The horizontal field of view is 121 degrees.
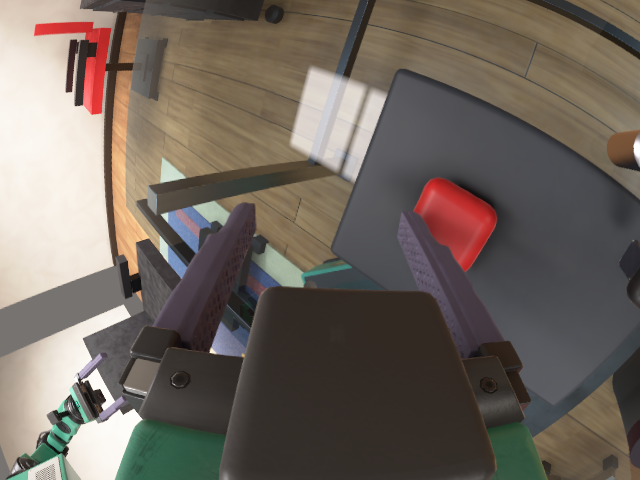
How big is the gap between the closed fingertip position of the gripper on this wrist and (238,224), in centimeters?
5.2

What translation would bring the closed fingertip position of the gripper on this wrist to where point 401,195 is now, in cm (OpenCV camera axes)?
(5.2, -2.0, 3.6)

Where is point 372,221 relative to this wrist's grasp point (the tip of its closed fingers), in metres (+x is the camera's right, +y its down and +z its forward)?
(0.035, -0.003, 0.056)

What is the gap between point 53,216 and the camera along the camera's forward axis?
8.755ft

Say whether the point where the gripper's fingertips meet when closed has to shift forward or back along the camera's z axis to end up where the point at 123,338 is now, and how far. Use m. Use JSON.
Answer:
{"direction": "forward", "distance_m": 1.178}

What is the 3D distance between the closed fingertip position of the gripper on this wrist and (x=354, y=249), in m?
0.078

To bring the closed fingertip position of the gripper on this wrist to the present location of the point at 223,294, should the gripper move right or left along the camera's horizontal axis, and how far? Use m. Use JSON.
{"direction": "left", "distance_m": 0.041}

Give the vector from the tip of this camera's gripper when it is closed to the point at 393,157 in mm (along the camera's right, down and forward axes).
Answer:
(46, -46, 31)

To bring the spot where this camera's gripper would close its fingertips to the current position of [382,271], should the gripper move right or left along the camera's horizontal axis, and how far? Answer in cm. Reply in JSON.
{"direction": "right", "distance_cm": 4.4}

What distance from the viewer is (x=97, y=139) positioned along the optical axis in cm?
272.6

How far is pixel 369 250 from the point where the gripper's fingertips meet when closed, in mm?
75

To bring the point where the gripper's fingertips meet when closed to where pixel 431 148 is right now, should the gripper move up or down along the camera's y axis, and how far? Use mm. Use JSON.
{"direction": "up", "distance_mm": 48}

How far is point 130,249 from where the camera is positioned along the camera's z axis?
3.197m

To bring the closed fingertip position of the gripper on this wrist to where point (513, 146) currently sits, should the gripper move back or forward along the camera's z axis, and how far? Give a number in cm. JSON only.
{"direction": "back", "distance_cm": 1.9}

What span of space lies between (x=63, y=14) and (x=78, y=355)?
4493 millimetres

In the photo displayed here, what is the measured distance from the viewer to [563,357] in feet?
0.505

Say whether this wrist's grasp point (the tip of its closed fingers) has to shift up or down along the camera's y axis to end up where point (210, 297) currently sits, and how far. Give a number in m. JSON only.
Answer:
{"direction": "down", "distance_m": 0.030}

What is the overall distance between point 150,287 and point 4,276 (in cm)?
325.5

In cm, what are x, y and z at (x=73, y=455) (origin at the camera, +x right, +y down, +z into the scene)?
(-309.7, 270.7, 219.4)

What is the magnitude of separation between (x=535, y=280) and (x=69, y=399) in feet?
2.515
